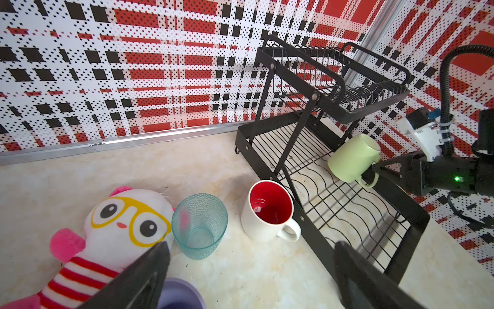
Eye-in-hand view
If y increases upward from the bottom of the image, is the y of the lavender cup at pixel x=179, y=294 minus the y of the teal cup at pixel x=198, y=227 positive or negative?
negative
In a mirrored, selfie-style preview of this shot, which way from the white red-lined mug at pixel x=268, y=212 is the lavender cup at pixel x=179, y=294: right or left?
right
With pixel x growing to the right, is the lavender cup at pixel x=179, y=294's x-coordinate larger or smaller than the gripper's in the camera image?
smaller
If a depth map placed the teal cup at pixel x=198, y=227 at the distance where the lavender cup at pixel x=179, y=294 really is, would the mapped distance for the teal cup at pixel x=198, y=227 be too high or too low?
too low
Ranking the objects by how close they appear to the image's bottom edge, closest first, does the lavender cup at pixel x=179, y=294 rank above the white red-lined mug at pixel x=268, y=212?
yes
